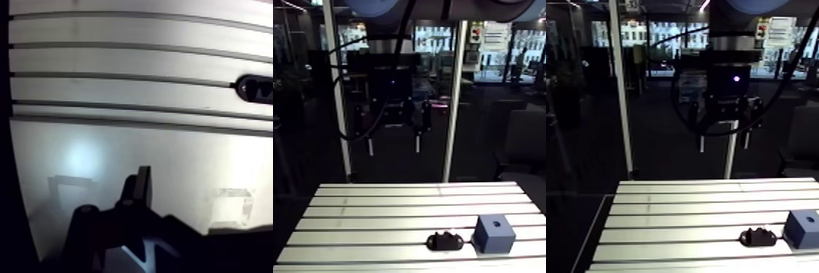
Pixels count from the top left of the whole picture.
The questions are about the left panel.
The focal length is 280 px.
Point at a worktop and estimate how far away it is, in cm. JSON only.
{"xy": [155, 44], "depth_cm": 41.4}
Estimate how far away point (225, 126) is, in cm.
47.2
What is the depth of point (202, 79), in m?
0.44
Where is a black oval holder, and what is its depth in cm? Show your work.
Pixel: (266, 91)
Opposite edges: (261, 103), (265, 76)
Span in the image = sqrt((265 - 261)^2 + (103 - 76)^2) = 27 px
Physical span: about 4.5 cm
Depth = focal length * physical span / span in the image = 280 * 4.5 / 27 = 46.7 cm
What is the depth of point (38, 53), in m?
0.41
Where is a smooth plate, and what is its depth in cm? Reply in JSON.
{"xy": [177, 159], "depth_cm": 47.9}
